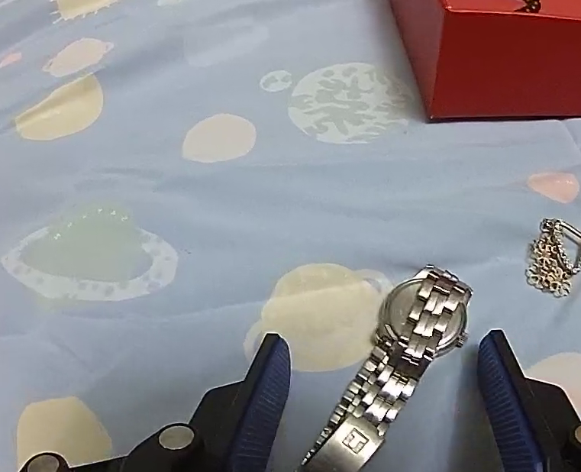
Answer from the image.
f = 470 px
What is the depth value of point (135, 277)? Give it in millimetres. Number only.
148
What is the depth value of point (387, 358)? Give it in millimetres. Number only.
122
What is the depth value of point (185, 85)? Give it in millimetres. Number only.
205
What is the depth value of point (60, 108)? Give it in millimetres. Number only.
205
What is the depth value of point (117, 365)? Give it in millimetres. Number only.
131
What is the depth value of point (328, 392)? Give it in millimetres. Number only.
120
